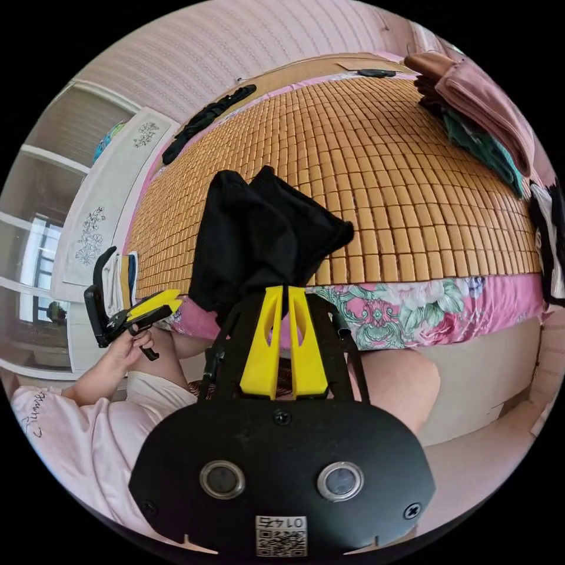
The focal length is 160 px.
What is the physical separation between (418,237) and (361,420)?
0.939 feet

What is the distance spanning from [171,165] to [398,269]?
1.35 meters

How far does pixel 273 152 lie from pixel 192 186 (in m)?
0.37

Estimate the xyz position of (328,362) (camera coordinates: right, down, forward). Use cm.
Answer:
(2.0, 3.3, 6.7)

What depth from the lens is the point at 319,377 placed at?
0.06 metres

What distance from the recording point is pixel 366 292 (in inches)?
9.48

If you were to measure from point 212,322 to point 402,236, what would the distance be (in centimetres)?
43.3

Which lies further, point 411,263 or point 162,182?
point 162,182

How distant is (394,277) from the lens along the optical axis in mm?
221

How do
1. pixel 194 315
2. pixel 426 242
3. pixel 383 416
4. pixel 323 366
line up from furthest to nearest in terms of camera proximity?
pixel 194 315 > pixel 426 242 > pixel 323 366 > pixel 383 416

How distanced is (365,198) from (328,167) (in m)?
0.12

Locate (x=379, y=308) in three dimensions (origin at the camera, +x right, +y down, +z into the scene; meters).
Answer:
(0.150, 0.031, 0.230)

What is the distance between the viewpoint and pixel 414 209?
0.705 feet

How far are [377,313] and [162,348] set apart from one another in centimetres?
66.3

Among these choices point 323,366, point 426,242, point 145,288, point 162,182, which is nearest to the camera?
point 323,366

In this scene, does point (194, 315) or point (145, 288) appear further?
point (145, 288)

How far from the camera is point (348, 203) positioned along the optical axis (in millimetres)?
265

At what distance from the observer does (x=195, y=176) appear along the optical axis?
539 mm

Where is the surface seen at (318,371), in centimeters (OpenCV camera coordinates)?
(1.5, 3.5, 6.4)

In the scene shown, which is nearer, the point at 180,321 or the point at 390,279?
the point at 390,279

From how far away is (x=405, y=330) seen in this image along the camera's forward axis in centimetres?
21.3

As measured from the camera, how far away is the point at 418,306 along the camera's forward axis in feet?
0.67

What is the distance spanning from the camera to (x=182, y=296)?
1.401ft
